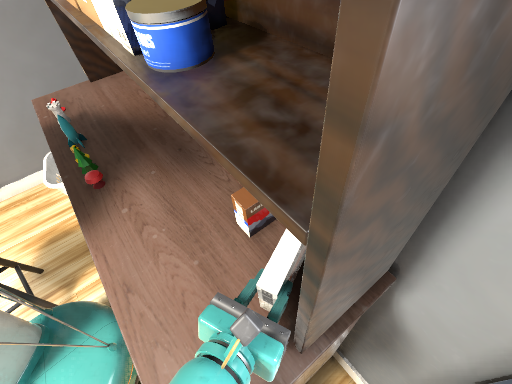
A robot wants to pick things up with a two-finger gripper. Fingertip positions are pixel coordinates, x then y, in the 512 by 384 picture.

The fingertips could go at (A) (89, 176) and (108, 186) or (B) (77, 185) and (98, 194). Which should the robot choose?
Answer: A

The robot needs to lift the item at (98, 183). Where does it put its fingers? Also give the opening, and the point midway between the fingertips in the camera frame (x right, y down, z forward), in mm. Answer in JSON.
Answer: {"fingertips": [[84, 189], [109, 175]], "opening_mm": 68, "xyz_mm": [-414, -26, 709]}

